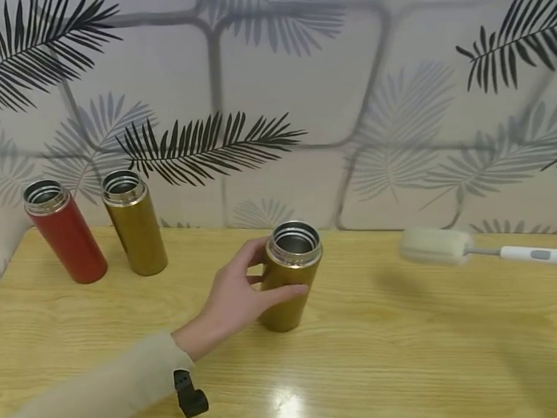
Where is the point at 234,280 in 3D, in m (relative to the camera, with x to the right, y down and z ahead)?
(-0.049, 0.089, 0.433)

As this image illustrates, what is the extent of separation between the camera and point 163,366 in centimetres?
36.9

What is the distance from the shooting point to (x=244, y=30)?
0.448m

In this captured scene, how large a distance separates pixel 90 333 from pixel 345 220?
0.468m

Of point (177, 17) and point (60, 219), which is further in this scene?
point (60, 219)

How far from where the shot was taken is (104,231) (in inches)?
26.82

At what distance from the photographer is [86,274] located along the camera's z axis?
0.586 m

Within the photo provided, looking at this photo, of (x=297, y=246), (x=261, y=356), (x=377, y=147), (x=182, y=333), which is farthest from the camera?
(x=377, y=147)

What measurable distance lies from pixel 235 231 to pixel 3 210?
1.360 feet

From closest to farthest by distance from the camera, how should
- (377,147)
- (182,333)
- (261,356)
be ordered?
(182,333)
(261,356)
(377,147)

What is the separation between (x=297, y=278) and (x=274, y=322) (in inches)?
5.09

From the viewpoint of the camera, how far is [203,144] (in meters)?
0.568

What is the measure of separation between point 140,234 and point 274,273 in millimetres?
225

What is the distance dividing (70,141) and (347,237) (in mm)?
488

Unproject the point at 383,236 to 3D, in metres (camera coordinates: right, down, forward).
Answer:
(0.177, 0.054, 0.713)

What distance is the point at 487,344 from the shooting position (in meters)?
0.576

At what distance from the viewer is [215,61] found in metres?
0.476

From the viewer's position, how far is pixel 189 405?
394 millimetres

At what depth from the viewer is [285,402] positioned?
484 millimetres

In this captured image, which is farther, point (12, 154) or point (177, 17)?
point (12, 154)

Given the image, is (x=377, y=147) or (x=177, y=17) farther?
(x=377, y=147)

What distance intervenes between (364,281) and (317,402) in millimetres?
225

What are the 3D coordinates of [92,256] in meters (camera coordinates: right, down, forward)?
(-0.296, 0.083, 0.578)
